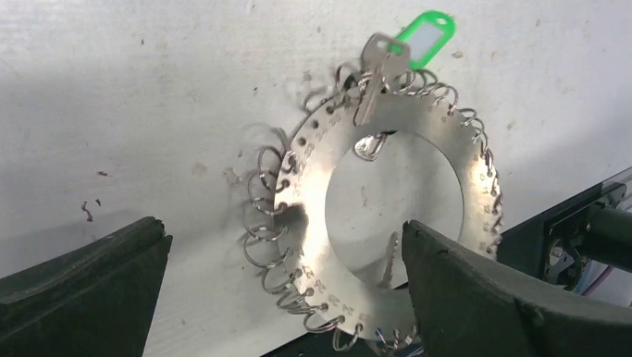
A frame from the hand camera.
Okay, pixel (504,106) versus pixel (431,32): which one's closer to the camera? pixel (431,32)
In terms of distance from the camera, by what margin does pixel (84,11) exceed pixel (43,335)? about 6.1 centimetres
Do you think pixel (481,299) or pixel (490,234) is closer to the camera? pixel (481,299)
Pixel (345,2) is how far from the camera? about 20.4 centimetres
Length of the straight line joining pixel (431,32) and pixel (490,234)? about 12.4 centimetres
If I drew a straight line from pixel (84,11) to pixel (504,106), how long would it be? about 29.1 centimetres
